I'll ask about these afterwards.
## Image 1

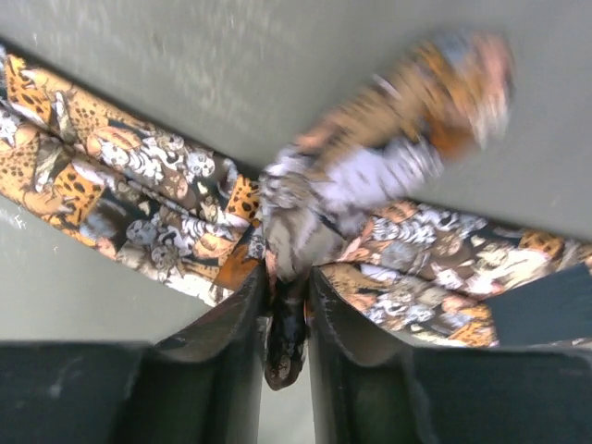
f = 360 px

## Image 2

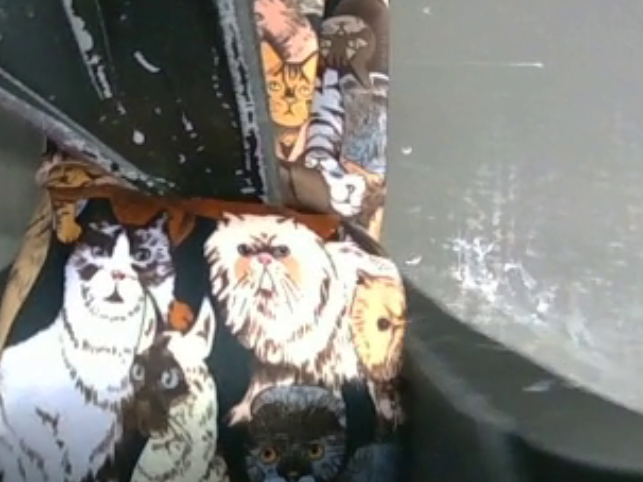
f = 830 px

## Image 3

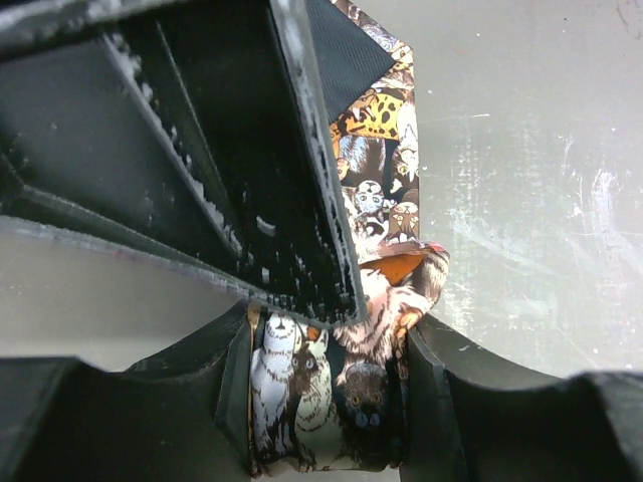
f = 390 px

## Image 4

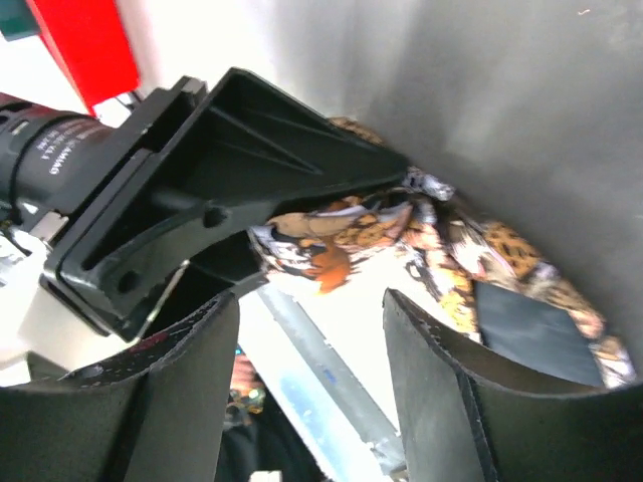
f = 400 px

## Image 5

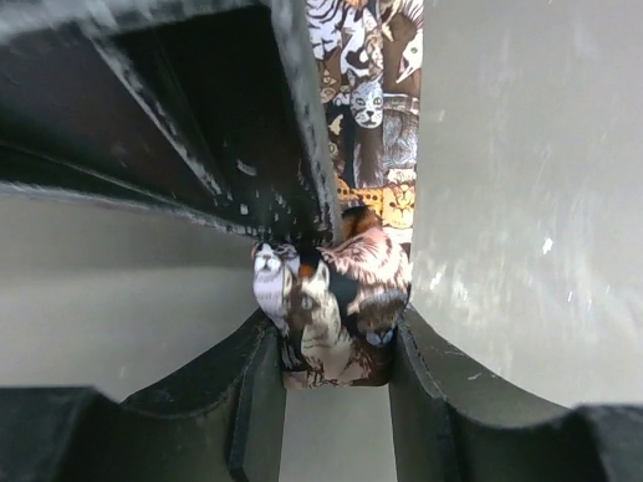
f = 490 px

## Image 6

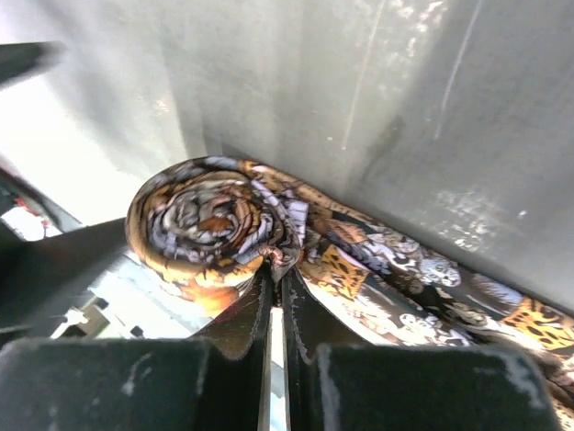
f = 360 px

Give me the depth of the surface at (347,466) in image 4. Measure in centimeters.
About 57.1 cm

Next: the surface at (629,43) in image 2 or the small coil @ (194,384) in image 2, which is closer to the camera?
The small coil @ (194,384) in image 2

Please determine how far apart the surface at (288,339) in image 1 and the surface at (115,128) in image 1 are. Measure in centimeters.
About 10.9 cm

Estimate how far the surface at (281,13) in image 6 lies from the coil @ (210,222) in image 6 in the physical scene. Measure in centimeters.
About 7.1 cm

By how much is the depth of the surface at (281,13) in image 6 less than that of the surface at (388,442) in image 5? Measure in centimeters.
6.5 cm

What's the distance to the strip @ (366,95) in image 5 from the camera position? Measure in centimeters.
About 10.5 cm

